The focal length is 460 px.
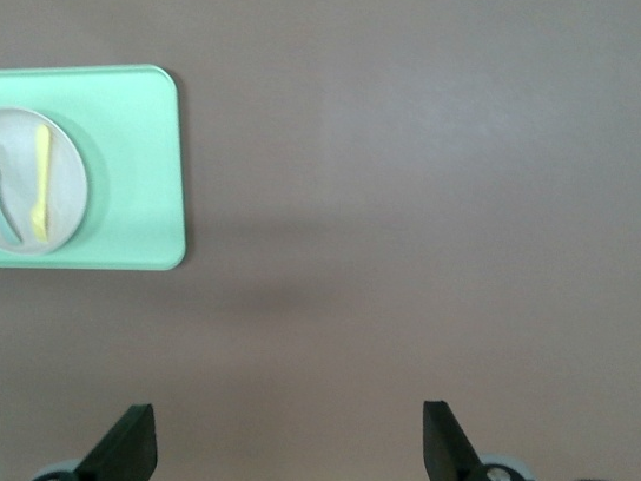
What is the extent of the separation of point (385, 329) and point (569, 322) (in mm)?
234

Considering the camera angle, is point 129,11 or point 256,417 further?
point 256,417

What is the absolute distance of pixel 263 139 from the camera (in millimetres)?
584

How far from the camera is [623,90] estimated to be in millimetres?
529

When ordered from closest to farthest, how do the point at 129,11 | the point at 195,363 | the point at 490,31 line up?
the point at 490,31 < the point at 129,11 < the point at 195,363

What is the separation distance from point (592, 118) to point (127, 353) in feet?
2.25

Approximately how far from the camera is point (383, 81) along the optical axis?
0.56m

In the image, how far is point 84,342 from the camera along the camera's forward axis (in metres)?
0.66

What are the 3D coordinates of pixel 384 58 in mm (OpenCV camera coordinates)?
(78, -221, 552)

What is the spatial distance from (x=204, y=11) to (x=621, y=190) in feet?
1.82

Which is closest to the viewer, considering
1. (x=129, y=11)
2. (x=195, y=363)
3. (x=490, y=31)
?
(x=490, y=31)

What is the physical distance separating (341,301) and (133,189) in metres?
0.32

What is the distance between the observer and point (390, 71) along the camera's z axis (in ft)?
1.82

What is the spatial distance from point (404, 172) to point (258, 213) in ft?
0.64

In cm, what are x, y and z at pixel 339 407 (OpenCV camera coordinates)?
(2.7, 23.2, 63.1)

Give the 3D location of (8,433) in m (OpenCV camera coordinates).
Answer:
(-0.484, 0.299, 0.698)

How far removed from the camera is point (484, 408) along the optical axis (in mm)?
609

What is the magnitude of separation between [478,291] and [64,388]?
0.61 metres

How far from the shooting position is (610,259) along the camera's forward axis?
561 millimetres

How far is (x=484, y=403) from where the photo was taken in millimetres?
608

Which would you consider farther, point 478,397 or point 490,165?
point 478,397

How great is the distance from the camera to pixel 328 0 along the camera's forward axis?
0.55 metres

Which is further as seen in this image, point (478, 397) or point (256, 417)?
point (256, 417)
